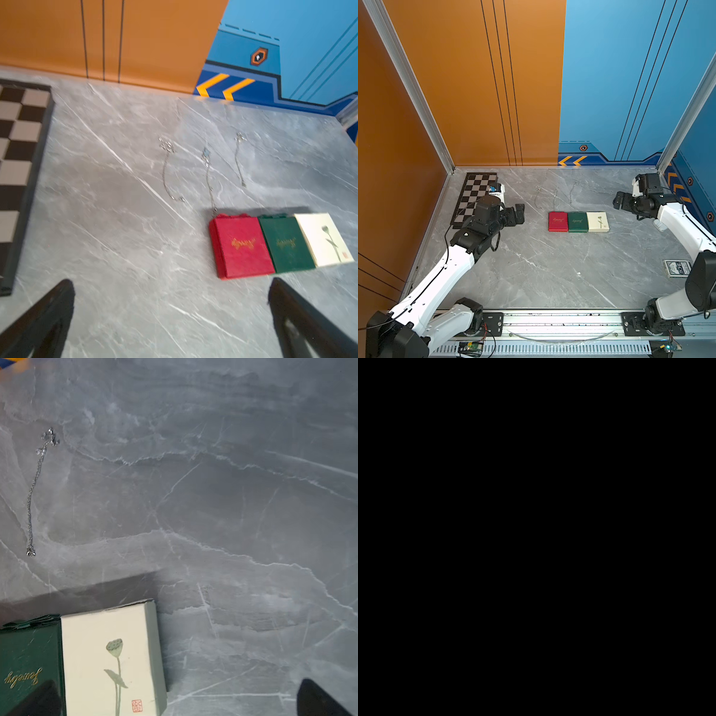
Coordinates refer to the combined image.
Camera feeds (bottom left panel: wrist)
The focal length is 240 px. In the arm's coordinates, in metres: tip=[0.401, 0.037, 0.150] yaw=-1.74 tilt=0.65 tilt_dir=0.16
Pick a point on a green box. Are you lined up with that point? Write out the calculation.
Green box: pixel (24, 662)
Where the gripper would land if lowered vertically: (213, 635)
Gap right in the image ≈ -0.181 m
Gap up in the image ≈ -0.027 m
Image right, in the arm's axes = (cos(yaw), sin(yaw)) = (cos(-1.74), sin(-1.74)) = (-0.168, -0.986)
Image up, in the arm's axes = (-sin(yaw), cos(yaw)) = (0.986, -0.168)
Move = gap right × image right + gap up × image up = -0.181 × (-0.168, -0.986) + (-0.027) × (0.986, -0.168) = (0.004, 0.183) m
Goal = tip + move = (0.401, 0.037) + (0.004, 0.183) = (0.405, 0.220) m
Distance to move = √(0.004² + 0.183²) = 0.183 m
Lined up (within 0.02 m)? 0.183 ≥ 0.02, so no
